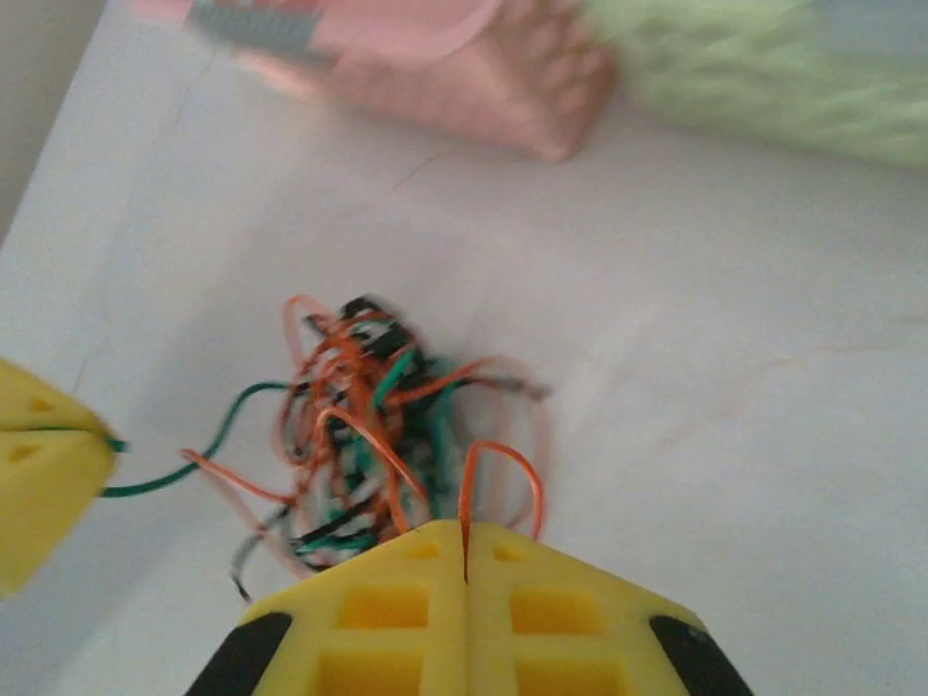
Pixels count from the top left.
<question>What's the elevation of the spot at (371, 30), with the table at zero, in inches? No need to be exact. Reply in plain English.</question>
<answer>Measured up from the table, the spot at (371, 30) is at 3 inches.</answer>
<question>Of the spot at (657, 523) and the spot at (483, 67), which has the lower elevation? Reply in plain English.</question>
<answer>Of the spot at (657, 523) and the spot at (483, 67), the spot at (657, 523) is lower.</answer>
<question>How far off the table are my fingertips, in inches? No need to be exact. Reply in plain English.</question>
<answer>The fingertips are 4 inches off the table.</answer>
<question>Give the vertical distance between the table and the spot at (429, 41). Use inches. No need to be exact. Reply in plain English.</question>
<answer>The spot at (429, 41) is 3 inches above the table.</answer>
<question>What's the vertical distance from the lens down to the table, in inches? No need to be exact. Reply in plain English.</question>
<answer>The lens's height over the table is 7 inches.</answer>
